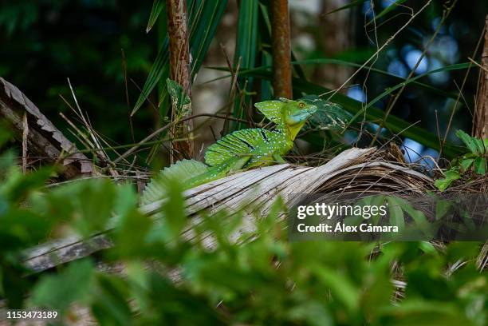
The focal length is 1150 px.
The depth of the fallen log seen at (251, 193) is 1.669 m.
